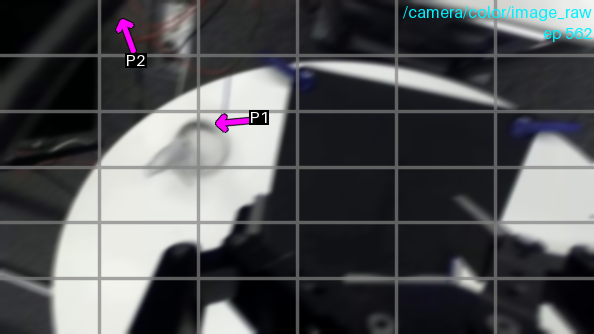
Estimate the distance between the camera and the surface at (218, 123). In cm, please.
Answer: 54.7 centimetres
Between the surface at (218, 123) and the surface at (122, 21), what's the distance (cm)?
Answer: 113.3 centimetres
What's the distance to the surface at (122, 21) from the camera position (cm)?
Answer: 134.7 centimetres
